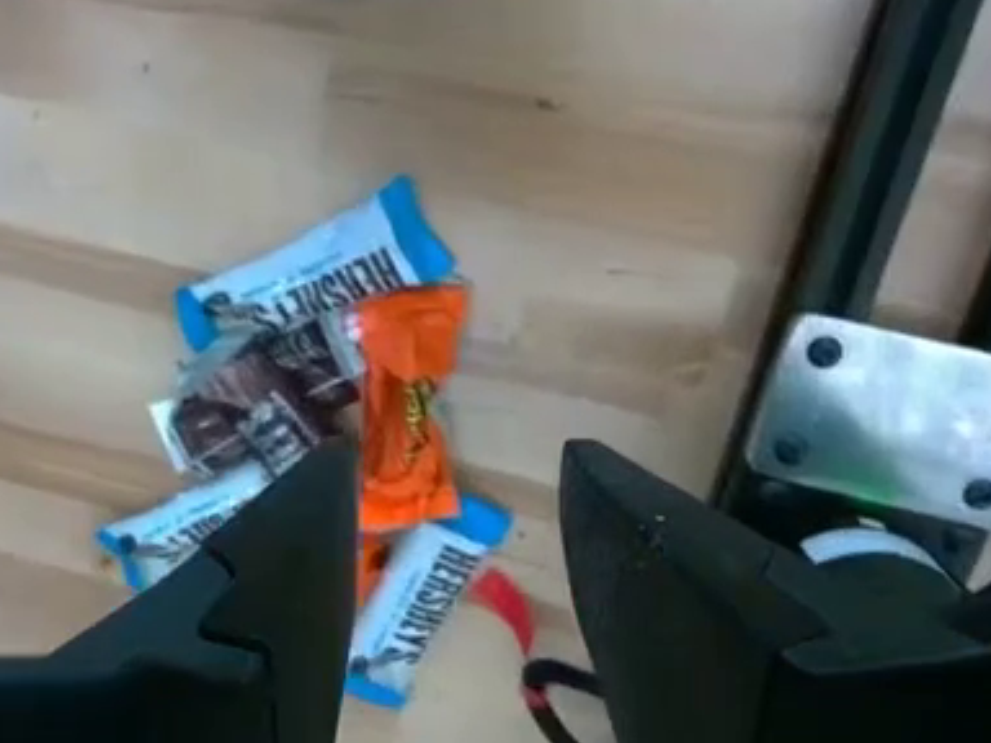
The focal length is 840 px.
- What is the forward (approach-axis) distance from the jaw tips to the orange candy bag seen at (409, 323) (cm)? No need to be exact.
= 16
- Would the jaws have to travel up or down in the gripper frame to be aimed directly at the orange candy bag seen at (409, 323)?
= down
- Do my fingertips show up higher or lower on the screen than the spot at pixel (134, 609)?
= higher
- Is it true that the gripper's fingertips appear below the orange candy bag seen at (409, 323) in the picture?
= yes
